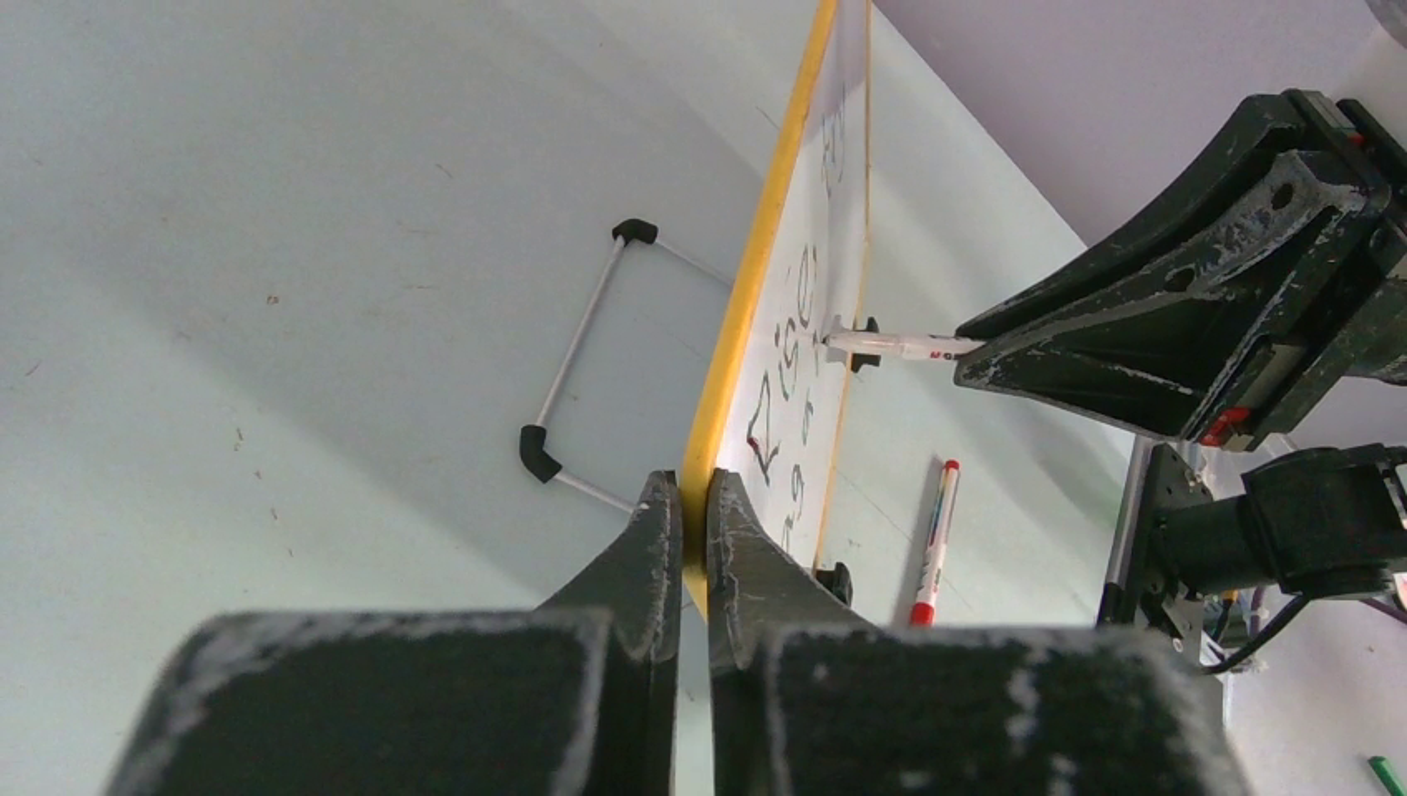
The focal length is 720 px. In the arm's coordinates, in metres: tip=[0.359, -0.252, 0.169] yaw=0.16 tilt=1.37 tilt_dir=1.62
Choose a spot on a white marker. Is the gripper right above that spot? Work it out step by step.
White marker: at (911, 347)
Going straight down, the gripper lands at: (498, 616)
Offset right in the image ≈ 0.113 m
Offset up in the image ≈ 0.089 m
Image right, in the arm's axes = (cos(yaw), sin(yaw)) = (cos(0.16), sin(0.16)) = (0.987, 0.159)
Image up, in the arm's axes = (-sin(yaw), cos(yaw)) = (-0.159, 0.987)
Move = offset right · image right + offset up · image up = 0.113 · (0.987, 0.159) + 0.089 · (-0.159, 0.987) = (0.097, 0.106) m
Target = tip + move = (0.359, -0.252) + (0.097, 0.106) = (0.456, -0.146) m
Distance to move = √(0.097² + 0.106²) = 0.144 m
Lined up (within 0.02 m)? 0.144 ≥ 0.02, so no
